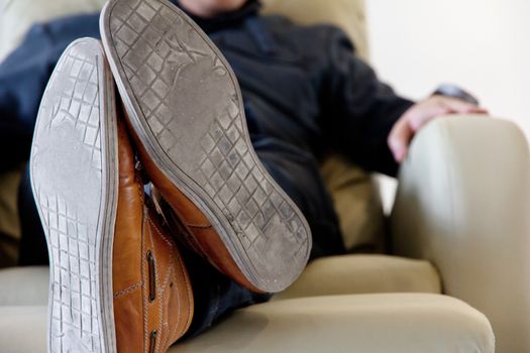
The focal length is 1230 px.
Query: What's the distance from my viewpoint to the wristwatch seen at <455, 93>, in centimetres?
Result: Roughly 203.2 centimetres.
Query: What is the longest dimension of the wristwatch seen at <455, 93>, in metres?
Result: Roughly 0.070 metres.
